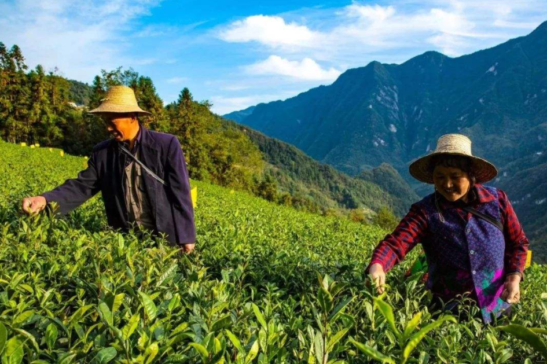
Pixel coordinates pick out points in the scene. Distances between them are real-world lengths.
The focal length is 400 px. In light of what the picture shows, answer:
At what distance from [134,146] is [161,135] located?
264mm

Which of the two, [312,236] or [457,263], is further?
[312,236]

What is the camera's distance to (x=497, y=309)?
2.71 metres

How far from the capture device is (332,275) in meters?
2.37

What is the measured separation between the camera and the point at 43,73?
51500 millimetres

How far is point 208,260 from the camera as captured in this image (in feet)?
10.2

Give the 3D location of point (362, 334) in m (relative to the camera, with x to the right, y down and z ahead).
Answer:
(0.36, 0.62, 1.62)

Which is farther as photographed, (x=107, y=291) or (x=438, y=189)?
(x=438, y=189)

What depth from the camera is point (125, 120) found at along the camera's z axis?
11.9ft

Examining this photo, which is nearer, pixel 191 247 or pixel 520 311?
pixel 520 311

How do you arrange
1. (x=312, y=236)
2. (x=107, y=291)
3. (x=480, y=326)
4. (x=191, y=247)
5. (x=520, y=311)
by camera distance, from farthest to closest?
(x=312, y=236) > (x=191, y=247) > (x=520, y=311) > (x=480, y=326) > (x=107, y=291)

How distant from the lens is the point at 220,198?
15.3 metres

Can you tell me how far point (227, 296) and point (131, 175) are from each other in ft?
7.53

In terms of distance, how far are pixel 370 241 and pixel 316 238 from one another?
2070 millimetres

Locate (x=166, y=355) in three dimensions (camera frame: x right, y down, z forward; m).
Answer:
(-0.34, 0.56, 1.28)

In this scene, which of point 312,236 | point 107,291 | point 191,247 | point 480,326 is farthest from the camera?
point 312,236

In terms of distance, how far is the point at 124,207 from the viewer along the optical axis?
12.1ft

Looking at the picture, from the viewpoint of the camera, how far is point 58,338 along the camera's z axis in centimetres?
137

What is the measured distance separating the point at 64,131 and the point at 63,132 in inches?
7.2

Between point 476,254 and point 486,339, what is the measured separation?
1.21m

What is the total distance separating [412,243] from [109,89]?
2.97 m

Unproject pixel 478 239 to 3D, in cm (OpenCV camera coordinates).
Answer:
(143, 40, 276)

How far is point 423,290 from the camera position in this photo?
8.63ft
